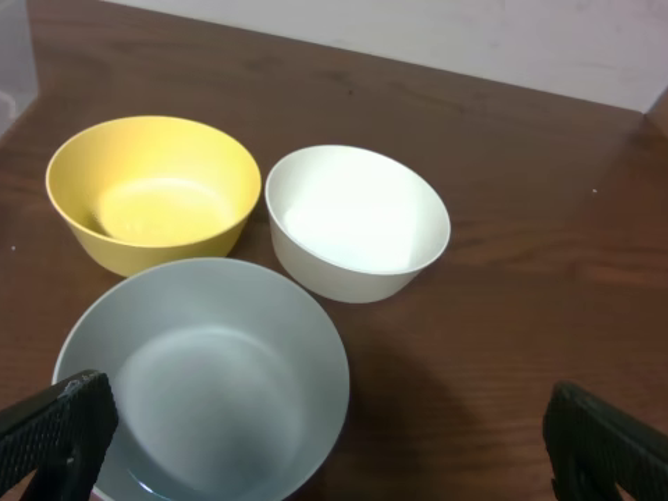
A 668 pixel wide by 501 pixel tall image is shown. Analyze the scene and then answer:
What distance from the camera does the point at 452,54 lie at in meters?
0.57

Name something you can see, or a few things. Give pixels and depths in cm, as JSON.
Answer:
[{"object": "yellow bowl", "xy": [153, 188], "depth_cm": 31.3}, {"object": "grey bowl", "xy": [209, 376], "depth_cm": 23.1}, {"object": "white bowl", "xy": [358, 220], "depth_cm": 33.9}]

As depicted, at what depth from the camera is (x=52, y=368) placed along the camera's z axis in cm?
21.7

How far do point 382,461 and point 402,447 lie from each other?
0.01 metres

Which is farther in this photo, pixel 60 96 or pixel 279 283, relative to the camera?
pixel 60 96

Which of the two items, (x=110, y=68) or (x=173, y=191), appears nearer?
(x=173, y=191)

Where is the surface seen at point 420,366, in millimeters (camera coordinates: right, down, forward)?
(51, 68, 265)

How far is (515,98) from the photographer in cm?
57.4

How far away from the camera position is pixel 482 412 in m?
0.25

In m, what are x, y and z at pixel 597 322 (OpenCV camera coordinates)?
(0.188, 0.051, 0.325)

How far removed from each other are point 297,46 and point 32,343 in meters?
0.44

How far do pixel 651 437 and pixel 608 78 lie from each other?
2.193 feet

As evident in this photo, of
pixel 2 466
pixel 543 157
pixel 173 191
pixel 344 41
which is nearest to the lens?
pixel 2 466

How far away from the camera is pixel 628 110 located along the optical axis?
63.3cm

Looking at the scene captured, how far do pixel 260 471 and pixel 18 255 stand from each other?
18.6 centimetres

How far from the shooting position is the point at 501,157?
0.46 m

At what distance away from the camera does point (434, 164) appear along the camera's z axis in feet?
1.39

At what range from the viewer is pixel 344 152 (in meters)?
0.32
